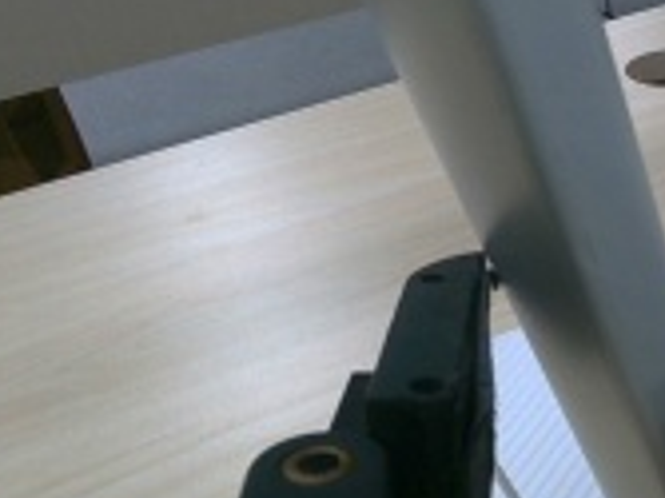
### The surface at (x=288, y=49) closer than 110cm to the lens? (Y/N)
N.

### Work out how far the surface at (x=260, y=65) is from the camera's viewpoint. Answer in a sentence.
I'd estimate 245.8cm.

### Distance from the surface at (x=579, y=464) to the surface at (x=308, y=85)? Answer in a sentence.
I get 213.7cm.

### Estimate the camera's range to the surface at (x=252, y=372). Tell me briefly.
Estimated at 30.8cm.

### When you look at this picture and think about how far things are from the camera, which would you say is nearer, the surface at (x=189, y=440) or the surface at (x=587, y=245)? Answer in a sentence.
That's the surface at (x=587, y=245).

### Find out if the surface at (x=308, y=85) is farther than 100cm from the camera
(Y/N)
Y.

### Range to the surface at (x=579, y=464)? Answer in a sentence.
I'd estimate 20.9cm.

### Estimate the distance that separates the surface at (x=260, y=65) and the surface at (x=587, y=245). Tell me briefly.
approx 243.8cm

